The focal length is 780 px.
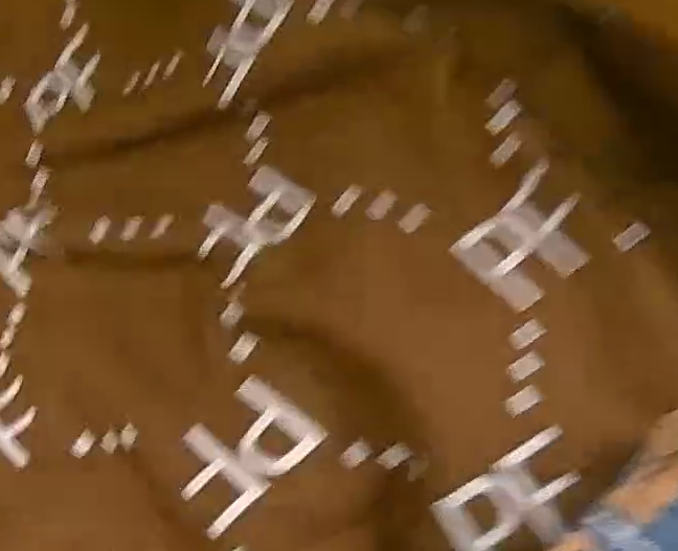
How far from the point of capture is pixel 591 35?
0.941 feet

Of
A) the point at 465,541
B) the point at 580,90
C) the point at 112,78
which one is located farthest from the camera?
the point at 580,90

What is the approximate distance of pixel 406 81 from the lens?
204mm

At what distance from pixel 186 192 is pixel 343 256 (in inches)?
2.15

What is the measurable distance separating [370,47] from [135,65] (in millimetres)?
79

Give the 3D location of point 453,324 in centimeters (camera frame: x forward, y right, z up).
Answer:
(17.8, 2.6, -1.1)

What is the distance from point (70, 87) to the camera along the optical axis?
24.6 cm

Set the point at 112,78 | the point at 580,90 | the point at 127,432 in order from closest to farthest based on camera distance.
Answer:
the point at 127,432 → the point at 112,78 → the point at 580,90

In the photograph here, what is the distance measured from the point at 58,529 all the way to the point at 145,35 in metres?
0.152

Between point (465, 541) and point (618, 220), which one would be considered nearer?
point (465, 541)

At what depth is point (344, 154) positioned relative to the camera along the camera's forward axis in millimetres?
206

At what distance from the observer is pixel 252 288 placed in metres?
0.191

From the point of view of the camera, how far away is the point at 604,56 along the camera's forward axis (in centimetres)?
27.9

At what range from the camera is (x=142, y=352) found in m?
0.193

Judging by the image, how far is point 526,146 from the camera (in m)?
0.196

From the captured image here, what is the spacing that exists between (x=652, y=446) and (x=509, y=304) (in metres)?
0.047

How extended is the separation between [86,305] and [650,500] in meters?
0.152

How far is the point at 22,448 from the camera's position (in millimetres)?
184

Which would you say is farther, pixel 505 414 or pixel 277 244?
pixel 277 244

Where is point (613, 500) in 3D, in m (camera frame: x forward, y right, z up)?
(0.151, 0.058, -0.046)

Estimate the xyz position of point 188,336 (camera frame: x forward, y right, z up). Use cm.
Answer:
(19.2, -3.7, -1.4)

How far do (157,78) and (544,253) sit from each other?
126 mm
